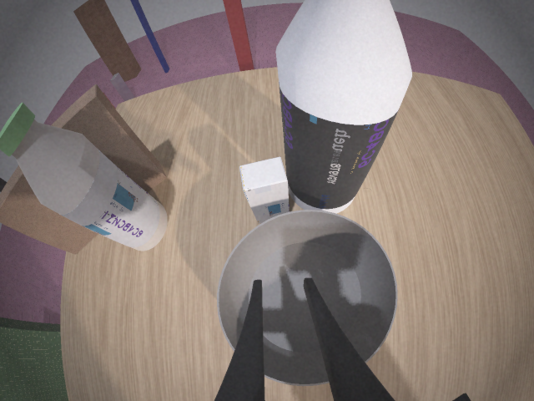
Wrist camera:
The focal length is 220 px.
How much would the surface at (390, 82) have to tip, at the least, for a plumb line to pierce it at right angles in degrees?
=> 61
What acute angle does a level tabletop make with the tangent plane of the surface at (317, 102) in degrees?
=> 90
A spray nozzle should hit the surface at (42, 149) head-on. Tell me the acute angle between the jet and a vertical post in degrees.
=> 65
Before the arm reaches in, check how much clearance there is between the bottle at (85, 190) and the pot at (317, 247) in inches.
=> 3.4
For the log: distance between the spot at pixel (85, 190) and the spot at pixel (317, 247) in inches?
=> 7.0
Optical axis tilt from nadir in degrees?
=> 25
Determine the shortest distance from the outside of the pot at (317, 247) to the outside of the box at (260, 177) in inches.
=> 0.5
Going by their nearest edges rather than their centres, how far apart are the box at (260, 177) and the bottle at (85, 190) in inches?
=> 3.6
